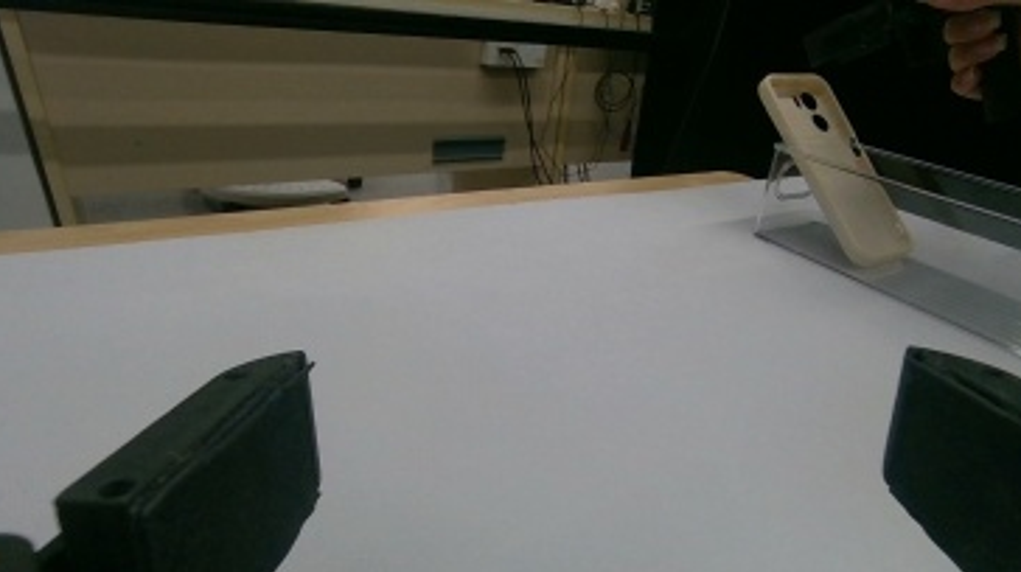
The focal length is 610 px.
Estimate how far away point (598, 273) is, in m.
0.395
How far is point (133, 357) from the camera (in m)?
0.261
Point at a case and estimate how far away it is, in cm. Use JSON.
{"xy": [840, 169], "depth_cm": 45.7}
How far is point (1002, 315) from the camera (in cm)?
40.1
